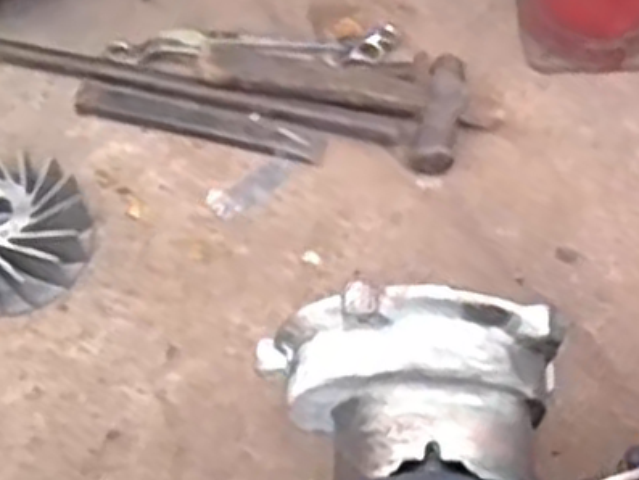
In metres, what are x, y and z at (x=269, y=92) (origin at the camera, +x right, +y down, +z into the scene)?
(-0.045, -0.133, 1.008)

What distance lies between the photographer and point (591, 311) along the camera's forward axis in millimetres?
914

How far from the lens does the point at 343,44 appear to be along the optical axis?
1065 millimetres

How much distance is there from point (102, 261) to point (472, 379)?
389 millimetres

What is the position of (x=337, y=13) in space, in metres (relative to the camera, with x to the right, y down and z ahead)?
(0.018, -0.222, 1.095)

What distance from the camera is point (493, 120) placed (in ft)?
3.31

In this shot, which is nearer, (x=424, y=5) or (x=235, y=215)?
(x=235, y=215)

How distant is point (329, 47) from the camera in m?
1.06

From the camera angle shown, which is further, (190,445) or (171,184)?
(171,184)

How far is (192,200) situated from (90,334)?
15.1cm

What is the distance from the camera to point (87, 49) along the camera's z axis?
1069 mm

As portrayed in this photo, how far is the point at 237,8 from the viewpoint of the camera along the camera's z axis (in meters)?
1.10

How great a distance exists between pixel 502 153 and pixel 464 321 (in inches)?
13.37

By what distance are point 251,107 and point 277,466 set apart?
338mm

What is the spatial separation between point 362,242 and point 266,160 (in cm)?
12.4

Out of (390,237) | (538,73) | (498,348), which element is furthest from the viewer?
(538,73)

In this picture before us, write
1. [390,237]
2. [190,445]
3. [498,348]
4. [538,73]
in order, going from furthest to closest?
[538,73]
[390,237]
[190,445]
[498,348]

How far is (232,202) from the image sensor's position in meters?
0.98

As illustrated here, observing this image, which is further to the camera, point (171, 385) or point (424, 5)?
point (424, 5)

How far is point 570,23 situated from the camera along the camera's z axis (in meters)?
1.02

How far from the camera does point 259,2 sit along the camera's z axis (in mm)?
1101

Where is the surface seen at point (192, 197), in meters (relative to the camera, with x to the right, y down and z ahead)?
(-0.113, -0.038, 0.990)

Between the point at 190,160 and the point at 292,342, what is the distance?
312 mm
